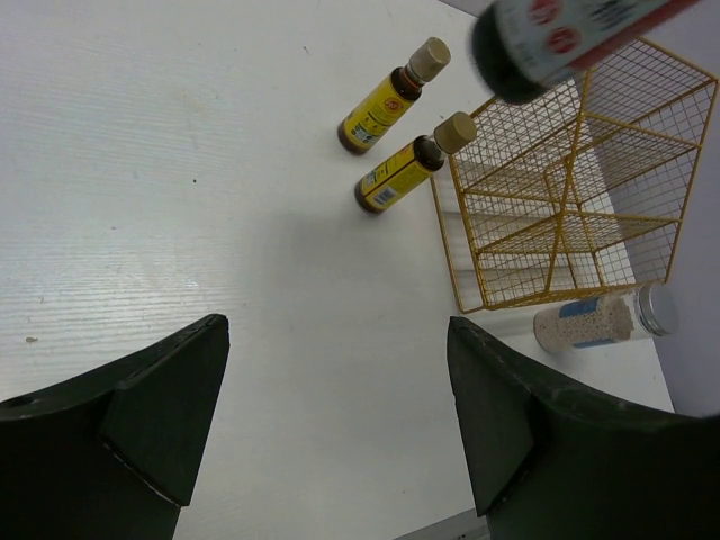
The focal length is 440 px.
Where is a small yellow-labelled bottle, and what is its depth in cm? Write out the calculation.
Location: (401, 173)
Opposite edges: (404, 147), (427, 177)
Span in the image = √((427 − 404)² + (177 − 147)²) = 38 px
Real span ≈ 3.5 cm
Distance from the camera = focal length × real span ÷ span in the image = 440 × 3.5 ÷ 38 = 40.5 cm
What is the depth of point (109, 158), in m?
0.369
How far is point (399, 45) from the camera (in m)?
0.602
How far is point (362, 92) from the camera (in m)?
0.541
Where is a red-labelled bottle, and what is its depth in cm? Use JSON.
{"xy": [531, 44], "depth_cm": 24.0}
